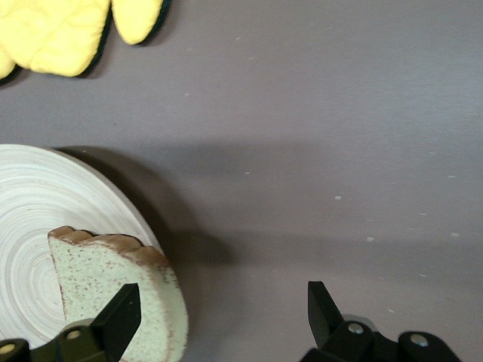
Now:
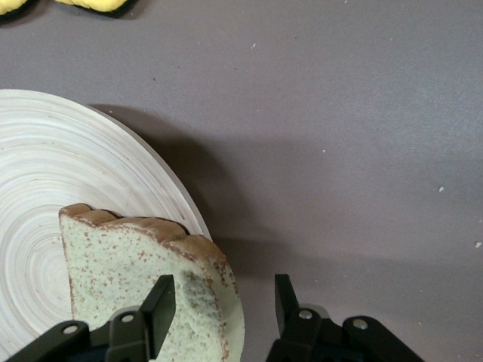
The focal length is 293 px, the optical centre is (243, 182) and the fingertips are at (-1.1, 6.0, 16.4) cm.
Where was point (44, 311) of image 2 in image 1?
[44, 314]
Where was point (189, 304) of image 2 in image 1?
[143, 298]
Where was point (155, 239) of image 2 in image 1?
[115, 251]
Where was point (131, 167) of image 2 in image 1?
[98, 196]
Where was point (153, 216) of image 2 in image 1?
[119, 233]
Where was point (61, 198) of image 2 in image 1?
[50, 223]
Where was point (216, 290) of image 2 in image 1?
[159, 287]
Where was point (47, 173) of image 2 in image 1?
[37, 203]
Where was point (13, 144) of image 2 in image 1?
[8, 183]
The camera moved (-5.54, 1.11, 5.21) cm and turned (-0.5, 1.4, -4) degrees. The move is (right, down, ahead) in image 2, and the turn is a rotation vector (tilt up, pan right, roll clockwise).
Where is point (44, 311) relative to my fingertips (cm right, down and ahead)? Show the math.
In image 1: (44, 314)
Lens distortion: small
With the camera's turn undone = (44, 314) rotated by (0.5, -1.4, 4) degrees = (25, 299)
Shift in x = 25 - 44 = -19 px
Pixels from centre = 25 - 243 = -218 px
Depth = (focal length * move right - pixels from centre * move ahead) / shift = (293 * (-5.54) - (-218) * 5.21) / (-19) = (-1623.22 - (-1135.78)) / (-19) = -487.44 / (-19) = 25.7 cm
Right of the camera ≈ -17.7 cm
Down from the camera ≈ 11.5 cm
Offset = (right, down, depth) - fingertips = (-17.7, 11.5, 25.7) - (-1.1, 6.0, 16.4) = (-16.6, 5.5, 9.3) cm
Between the fingers? no
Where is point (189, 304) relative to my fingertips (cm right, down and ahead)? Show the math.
In image 1: (143, 298)
Lens distortion: small
With the camera's turn undone = (143, 298) rotated by (0.5, -1.4, 4) degrees = (127, 289)
Shift in x = 127 - 189 = -62 px
Pixels from centre = 127 - 243 = -116 px
Depth = (focal length * move right - pixels from centre * move ahead) / shift = (293 * (-5.54) - (-116) * 5.21) / (-62) = (-1623.22 - (-604.36)) / (-62) = -1018.86 / (-62) = 16.4 cm
Right of the camera = (x - centre x) * depth / focal length = (189 - 243) * 16.4 / 293 = -3.0 cm
Down from the camera = (y - centre y) * depth / focal length = (304 - 182) * 16.4 / 293 = 6.8 cm
Offset = (right, down, depth) - fingertips = (-3.0, 6.8, 16.4) - (-1.1, 6.0, 16.4) = (-1.9, 0.8, 0.0) cm
Between the fingers? maybe
